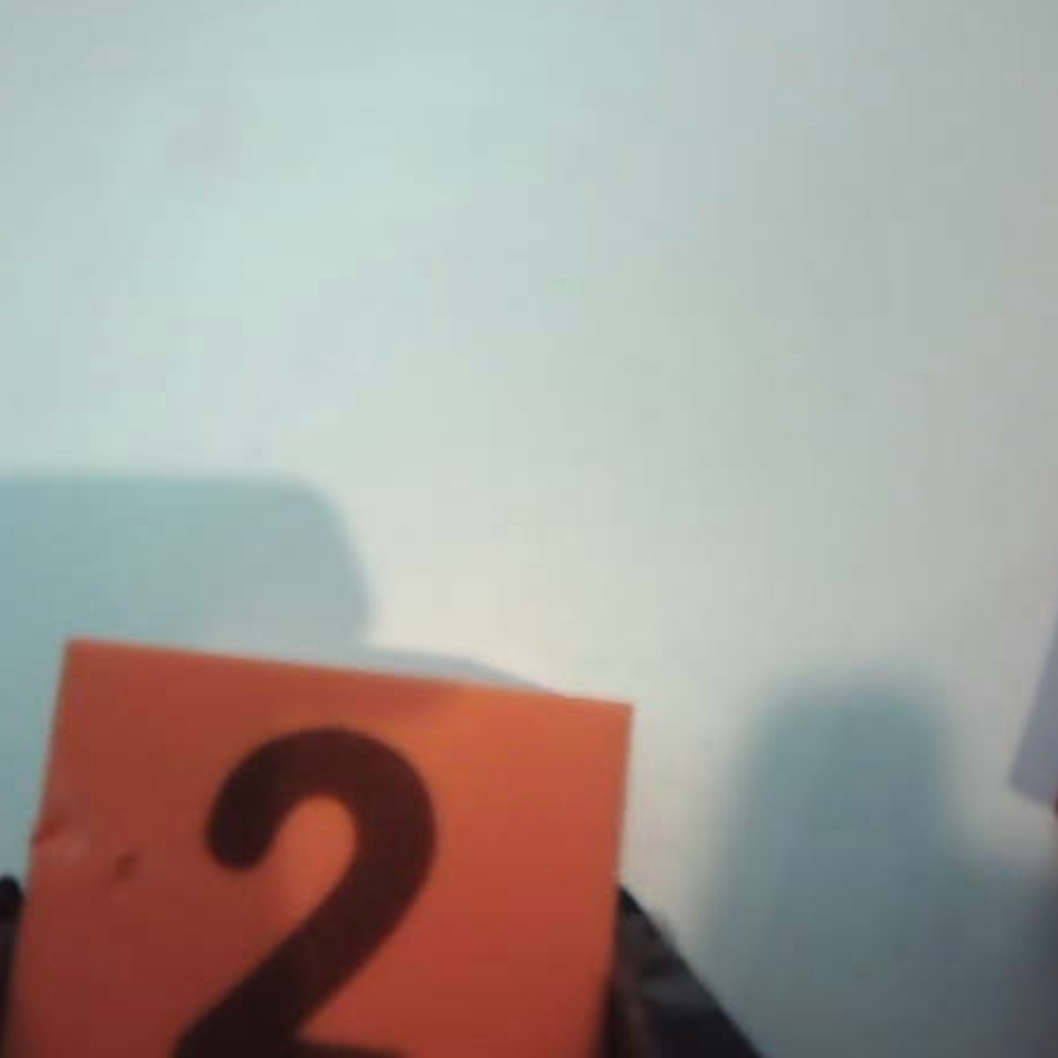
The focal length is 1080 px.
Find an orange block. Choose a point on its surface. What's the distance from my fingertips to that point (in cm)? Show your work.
Where the fingertips would meet: at (309, 922), depth ≈ 9.5 cm
Orange block: at (324, 857), depth ≈ 9.1 cm
Forward = object depth − fingertip depth = 9.1 − 9.5 = -0.4 cm
Right of the fingertips ≈ 0.2 cm
Down from the fingertips ≈ -0.7 cm
Total distance = √(forward² + right² + down²) = √((-0.4)² + 0.2² + (-0.7)²) = 0.8 cm
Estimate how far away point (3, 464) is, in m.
0.149
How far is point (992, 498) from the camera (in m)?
0.153
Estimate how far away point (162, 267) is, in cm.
15.4
